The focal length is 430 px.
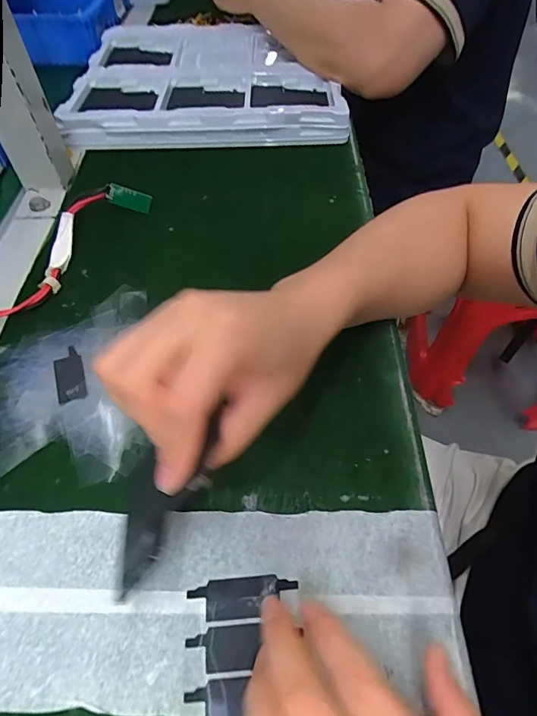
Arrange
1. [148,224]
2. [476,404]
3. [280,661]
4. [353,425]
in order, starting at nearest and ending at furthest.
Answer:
[280,661] < [353,425] < [148,224] < [476,404]

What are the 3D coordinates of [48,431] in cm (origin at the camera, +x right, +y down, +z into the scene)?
(-14.2, 4.8, 27.9)

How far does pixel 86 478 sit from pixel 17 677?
0.320 feet

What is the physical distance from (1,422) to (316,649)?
0.236 meters

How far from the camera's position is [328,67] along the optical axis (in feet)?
1.622

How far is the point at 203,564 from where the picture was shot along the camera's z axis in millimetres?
233

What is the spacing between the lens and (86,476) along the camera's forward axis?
0.262m

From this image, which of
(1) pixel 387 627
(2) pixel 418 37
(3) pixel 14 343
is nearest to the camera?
(1) pixel 387 627

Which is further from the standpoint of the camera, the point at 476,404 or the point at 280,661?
the point at 476,404

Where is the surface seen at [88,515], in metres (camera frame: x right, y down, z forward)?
(-0.104, 0.090, 0.249)

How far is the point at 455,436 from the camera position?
117.5 cm

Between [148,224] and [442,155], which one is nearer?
[148,224]

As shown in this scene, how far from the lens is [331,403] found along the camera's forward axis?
0.289 metres

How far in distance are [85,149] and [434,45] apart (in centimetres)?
41.0

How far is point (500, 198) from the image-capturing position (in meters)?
0.318

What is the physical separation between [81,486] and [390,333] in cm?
23.2

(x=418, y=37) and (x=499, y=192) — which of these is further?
(x=418, y=37)

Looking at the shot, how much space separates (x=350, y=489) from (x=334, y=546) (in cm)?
3.4

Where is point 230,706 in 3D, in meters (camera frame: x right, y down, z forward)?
(-0.017, 0.159, 0.197)

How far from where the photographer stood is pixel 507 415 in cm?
111.0

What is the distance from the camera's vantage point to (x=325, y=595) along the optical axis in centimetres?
22.2

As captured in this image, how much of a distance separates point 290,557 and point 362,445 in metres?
0.081

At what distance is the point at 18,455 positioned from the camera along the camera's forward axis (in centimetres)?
27.1
